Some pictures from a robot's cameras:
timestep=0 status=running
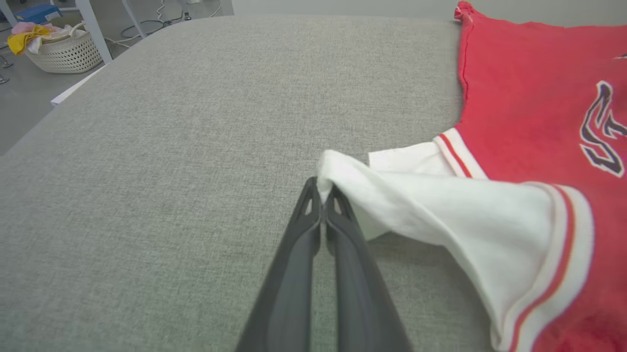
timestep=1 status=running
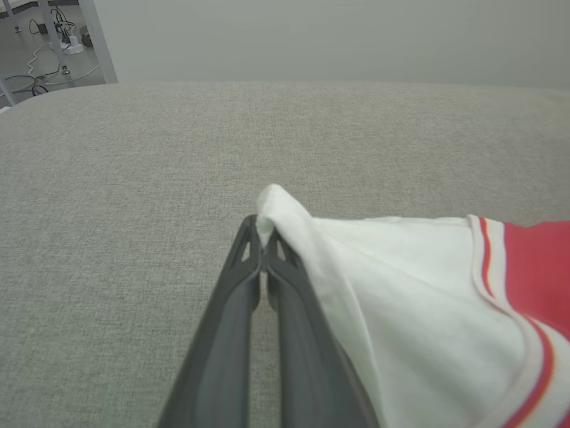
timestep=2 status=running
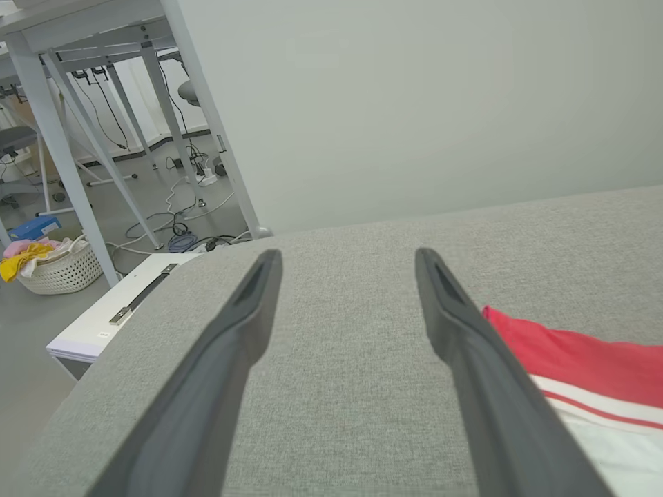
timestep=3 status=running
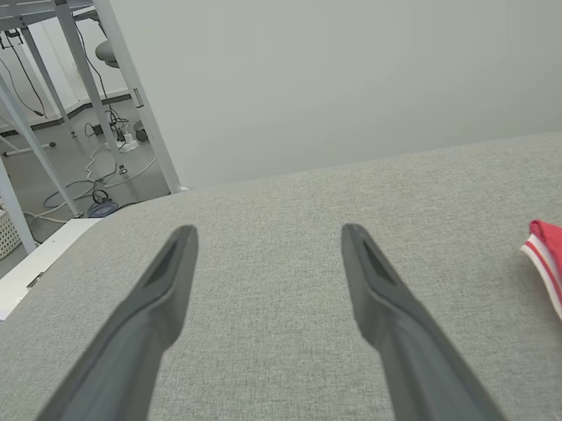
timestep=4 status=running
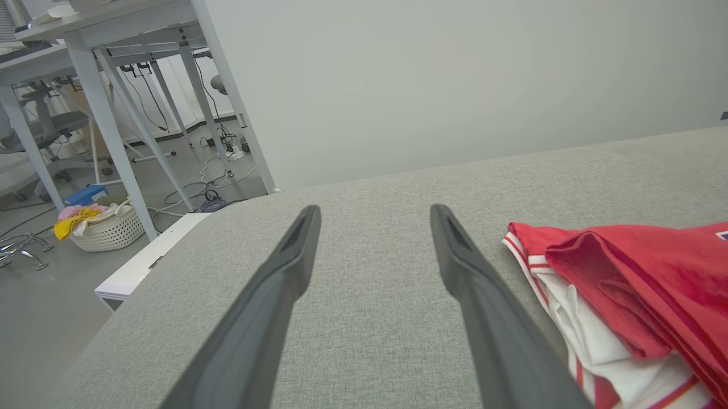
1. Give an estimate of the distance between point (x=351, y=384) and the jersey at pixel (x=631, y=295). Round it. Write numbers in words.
Nineteen centimetres
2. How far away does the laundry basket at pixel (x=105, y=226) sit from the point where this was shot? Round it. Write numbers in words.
One hundred seven centimetres
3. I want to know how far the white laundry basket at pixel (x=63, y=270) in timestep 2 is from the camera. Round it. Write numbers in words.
One hundred fourteen centimetres
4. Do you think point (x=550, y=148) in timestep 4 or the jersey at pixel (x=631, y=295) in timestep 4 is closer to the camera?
The jersey at pixel (x=631, y=295) in timestep 4
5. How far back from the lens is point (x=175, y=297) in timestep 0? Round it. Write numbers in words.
Twelve centimetres
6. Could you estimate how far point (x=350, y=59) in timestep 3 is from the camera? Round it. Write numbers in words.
Sixty centimetres
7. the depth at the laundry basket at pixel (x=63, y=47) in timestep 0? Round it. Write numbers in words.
Eighty-nine centimetres
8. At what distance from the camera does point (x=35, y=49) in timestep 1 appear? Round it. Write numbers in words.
One hundred forty-four centimetres
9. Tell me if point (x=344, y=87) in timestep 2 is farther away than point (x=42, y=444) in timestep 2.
Yes
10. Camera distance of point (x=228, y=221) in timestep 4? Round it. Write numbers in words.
Forty-four centimetres
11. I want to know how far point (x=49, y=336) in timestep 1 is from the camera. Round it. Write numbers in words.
Thirteen centimetres
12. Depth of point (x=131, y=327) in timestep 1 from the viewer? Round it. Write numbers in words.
Fourteen centimetres
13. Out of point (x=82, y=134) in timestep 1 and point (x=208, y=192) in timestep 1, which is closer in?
Point (x=208, y=192) in timestep 1
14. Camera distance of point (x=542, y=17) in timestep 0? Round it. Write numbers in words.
Forty-eight centimetres
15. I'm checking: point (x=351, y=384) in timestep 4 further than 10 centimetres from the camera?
Yes
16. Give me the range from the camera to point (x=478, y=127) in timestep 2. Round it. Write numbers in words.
Fifty-seven centimetres
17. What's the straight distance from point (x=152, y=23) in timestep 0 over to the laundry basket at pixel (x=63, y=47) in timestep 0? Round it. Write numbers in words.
Fifty-four centimetres
